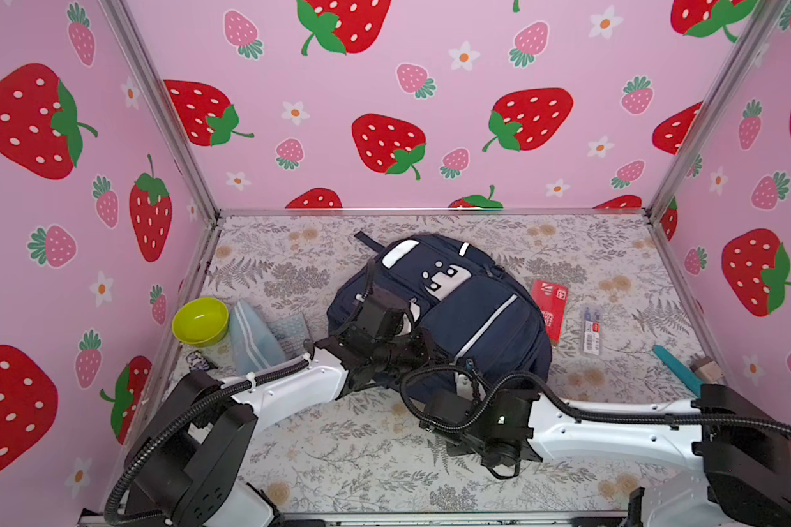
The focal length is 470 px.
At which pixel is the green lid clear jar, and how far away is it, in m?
(212, 322), 0.978 m
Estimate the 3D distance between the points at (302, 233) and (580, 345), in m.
0.718
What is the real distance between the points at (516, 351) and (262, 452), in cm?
50.8
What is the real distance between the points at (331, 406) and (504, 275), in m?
0.469
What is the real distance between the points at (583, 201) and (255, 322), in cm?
90.1
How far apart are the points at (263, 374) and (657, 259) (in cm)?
100.5
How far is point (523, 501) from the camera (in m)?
0.798
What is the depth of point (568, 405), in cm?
54.0
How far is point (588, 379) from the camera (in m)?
0.944
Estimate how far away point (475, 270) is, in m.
1.059
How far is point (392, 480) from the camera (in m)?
0.822
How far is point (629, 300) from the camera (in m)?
1.070
